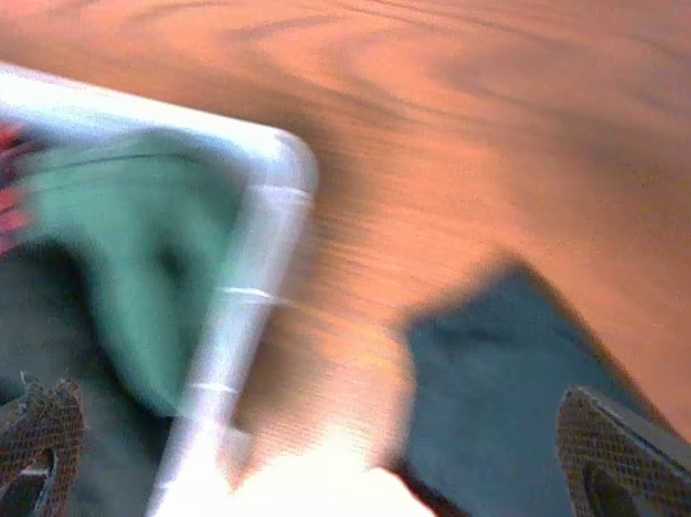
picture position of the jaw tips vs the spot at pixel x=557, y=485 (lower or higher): higher
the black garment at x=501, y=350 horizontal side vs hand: right
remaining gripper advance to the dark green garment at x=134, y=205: 18.4 centimetres
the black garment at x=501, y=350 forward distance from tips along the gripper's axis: 19.9 centimetres
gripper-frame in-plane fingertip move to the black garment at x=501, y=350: 12.0 centimetres right, 13.3 centimetres down
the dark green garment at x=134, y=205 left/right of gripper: left
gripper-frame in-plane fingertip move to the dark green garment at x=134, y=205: 10.3 centimetres left, 2.4 centimetres down
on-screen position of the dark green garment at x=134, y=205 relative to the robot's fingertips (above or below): above
